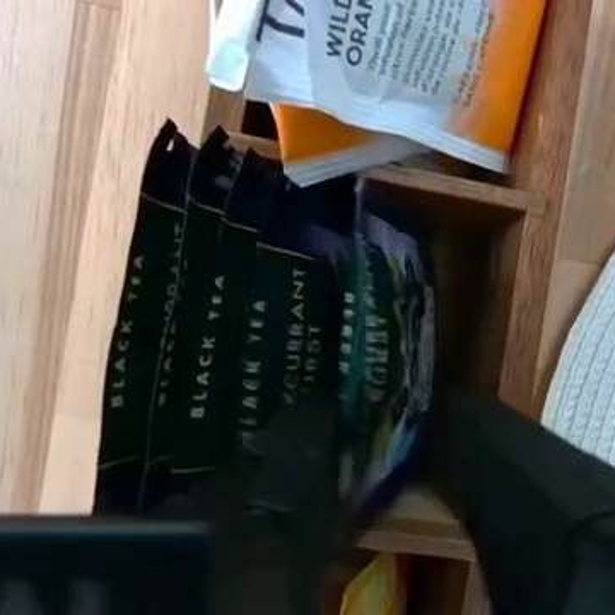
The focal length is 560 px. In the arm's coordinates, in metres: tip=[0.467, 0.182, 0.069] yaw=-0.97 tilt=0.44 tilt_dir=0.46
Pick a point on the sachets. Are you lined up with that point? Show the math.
Sachets: at (202, 325)
Where the gripper would land: (405, 407)
Error right in the picture ≈ -0.038 m
Error up in the picture ≈ 0.016 m
Picture right, in the arm's axes = (cos(yaw), sin(yaw)) = (cos(-0.97), sin(-0.97)) = (0.565, -0.825)
Picture up, in the arm's axes = (-sin(yaw), cos(yaw)) = (0.825, 0.565)
Move = error right × picture right + error up × picture up = -0.038 × (0.565, -0.825) + 0.016 × (0.825, 0.565) = (-0.008, 0.040) m
Goal = tip + move = (0.467, 0.182) + (-0.008, 0.040) = (0.459, 0.222) m
Distance to move = √((-0.008)² + 0.040²) = 0.041 m
Lined up (within 0.02 m)? 0.041 ≥ 0.02, so no
